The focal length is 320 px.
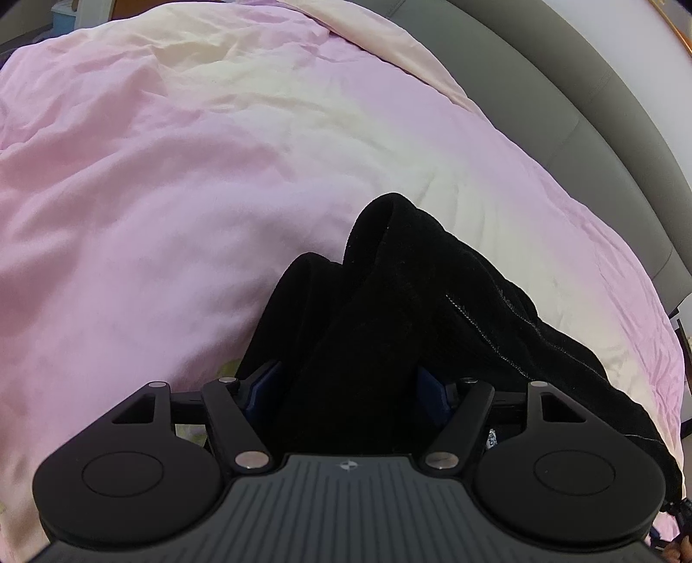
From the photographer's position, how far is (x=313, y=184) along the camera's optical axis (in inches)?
9.31

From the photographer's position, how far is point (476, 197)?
371 millimetres

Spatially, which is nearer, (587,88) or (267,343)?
(267,343)

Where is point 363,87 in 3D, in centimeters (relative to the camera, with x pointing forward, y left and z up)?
(40.2, -1.9, 28.8)

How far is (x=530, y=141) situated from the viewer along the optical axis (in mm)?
714

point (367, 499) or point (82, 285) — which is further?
point (82, 285)

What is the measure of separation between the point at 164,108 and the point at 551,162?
900 mm

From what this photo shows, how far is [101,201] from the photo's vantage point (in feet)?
0.47

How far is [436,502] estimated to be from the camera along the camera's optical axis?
0.05 meters

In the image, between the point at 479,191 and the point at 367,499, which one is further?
the point at 479,191

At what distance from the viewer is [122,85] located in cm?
16.0

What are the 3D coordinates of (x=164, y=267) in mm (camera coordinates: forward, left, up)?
(152, 99, 10)

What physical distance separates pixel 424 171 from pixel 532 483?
335 millimetres

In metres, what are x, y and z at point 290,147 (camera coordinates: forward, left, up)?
(0.245, 0.049, 0.115)

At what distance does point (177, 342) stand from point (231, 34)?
386 mm

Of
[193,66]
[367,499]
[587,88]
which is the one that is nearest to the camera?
[367,499]

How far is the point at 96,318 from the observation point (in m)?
0.12

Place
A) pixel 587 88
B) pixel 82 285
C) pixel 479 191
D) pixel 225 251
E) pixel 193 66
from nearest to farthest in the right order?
pixel 82 285, pixel 225 251, pixel 193 66, pixel 479 191, pixel 587 88

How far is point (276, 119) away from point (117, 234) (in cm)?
17.6

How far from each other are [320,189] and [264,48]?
10.95 inches

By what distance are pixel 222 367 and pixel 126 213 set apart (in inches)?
4.16

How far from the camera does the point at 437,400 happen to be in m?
0.10

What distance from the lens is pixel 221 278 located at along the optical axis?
6.61 inches
